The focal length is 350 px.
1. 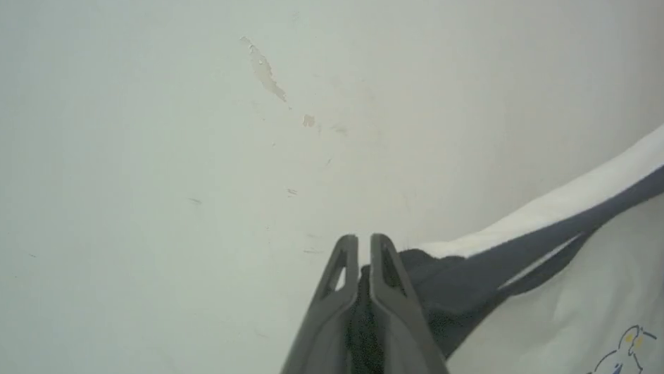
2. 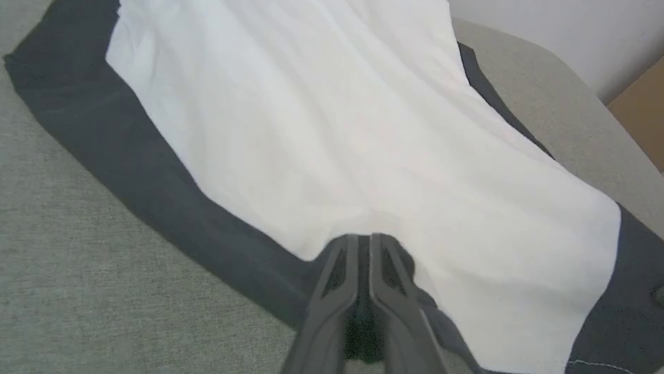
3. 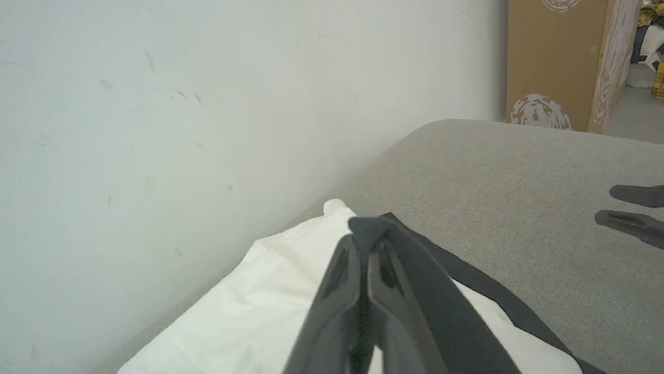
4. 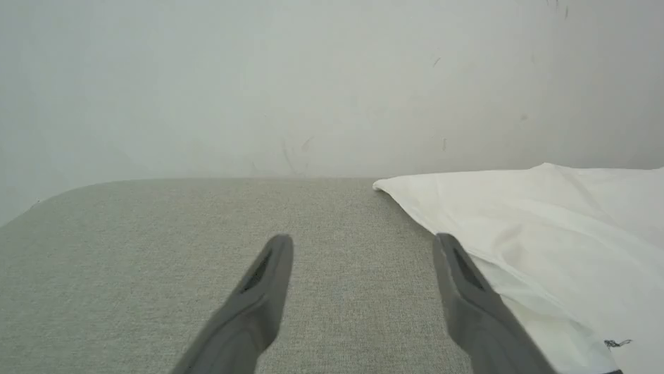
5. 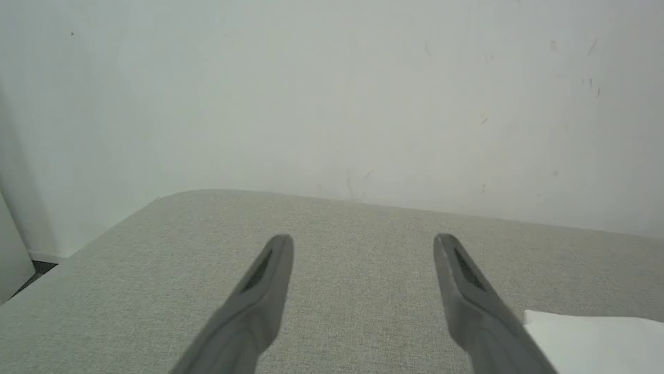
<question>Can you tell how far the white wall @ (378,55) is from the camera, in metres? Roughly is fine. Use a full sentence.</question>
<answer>From the lens, the white wall @ (378,55) is about 0.58 m away.</answer>
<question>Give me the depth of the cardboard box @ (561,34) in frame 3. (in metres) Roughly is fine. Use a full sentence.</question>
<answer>Seen from the camera, the cardboard box @ (561,34) in frame 3 lies at a depth of 0.82 m.</answer>
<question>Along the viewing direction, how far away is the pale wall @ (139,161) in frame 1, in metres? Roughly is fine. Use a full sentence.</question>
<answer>The distance from the camera to the pale wall @ (139,161) in frame 1 is 0.44 m.</answer>
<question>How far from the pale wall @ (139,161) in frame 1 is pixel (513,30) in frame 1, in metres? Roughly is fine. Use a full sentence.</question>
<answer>A string stretched from pixel (513,30) in frame 1 to the pale wall @ (139,161) in frame 1 would measure 0.49 m.</answer>
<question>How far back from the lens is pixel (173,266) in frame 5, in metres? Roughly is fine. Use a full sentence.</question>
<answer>The distance from the camera to pixel (173,266) in frame 5 comes out to 0.38 m.</answer>
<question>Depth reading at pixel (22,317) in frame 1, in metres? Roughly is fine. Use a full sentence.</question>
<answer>The distance between the lens and pixel (22,317) in frame 1 is 0.45 m.</answer>
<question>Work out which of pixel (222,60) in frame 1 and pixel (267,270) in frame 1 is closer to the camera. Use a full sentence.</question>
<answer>Of pixel (222,60) in frame 1 and pixel (267,270) in frame 1, the lower depth value goes to pixel (222,60) in frame 1.</answer>
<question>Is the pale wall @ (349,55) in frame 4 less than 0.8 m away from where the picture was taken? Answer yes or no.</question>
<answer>Yes.</answer>
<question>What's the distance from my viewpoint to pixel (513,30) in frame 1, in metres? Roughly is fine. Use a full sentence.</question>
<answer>The range from the camera to pixel (513,30) in frame 1 is 0.41 m.</answer>
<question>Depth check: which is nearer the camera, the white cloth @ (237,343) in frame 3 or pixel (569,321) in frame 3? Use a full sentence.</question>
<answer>The white cloth @ (237,343) in frame 3 and pixel (569,321) in frame 3 differ in depth, and the closer of them is pixel (569,321) in frame 3.</answer>
